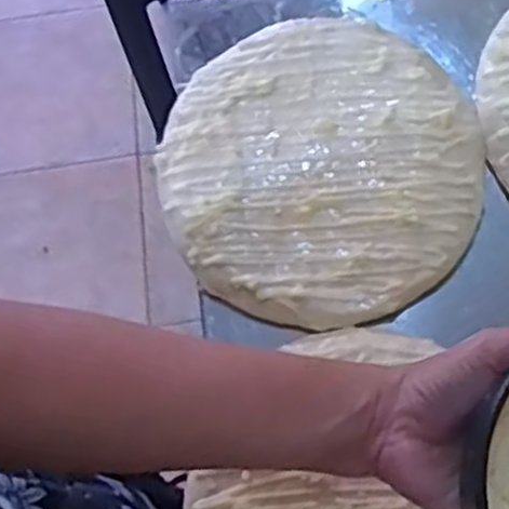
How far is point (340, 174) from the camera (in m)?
0.533
